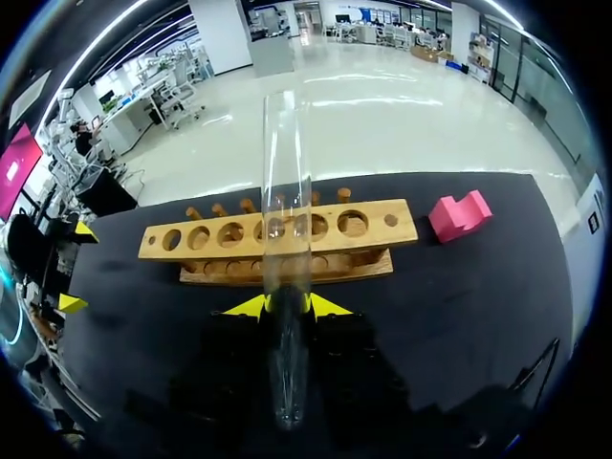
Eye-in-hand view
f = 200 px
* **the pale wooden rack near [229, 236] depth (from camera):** 0.157 metres
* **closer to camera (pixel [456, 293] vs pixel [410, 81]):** pixel [456, 293]
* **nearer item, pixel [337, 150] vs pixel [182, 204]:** pixel [182, 204]
